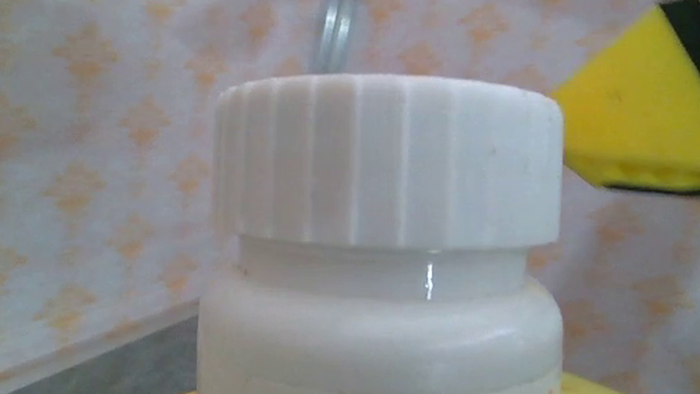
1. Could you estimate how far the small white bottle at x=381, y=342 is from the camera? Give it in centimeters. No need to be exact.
5 centimeters.
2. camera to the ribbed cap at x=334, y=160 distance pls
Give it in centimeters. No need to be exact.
5 centimeters.
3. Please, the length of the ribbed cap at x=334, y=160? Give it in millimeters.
37 millimeters.
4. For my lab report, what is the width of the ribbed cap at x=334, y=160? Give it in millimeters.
15 millimeters.
